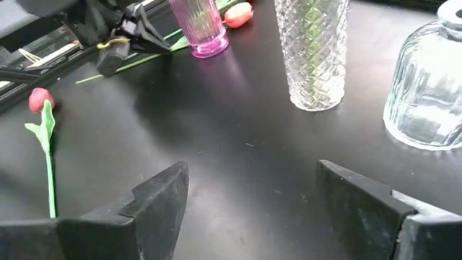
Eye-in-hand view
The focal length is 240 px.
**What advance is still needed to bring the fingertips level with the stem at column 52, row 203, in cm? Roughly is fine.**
Estimated 12 cm.

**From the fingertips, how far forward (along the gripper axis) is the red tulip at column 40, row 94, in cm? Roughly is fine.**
About 28 cm, forward only.

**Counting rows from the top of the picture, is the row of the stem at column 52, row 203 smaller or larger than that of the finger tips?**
The row number is larger for the stem at column 52, row 203.

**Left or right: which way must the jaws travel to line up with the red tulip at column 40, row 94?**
The answer is left.

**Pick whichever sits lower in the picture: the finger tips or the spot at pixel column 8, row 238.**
The spot at pixel column 8, row 238 is lower in the picture.

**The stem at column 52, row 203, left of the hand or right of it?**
Pretty sure it's left.

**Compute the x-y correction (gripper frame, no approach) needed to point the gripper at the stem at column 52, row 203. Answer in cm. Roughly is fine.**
It's 21 cm left and 11 cm down.

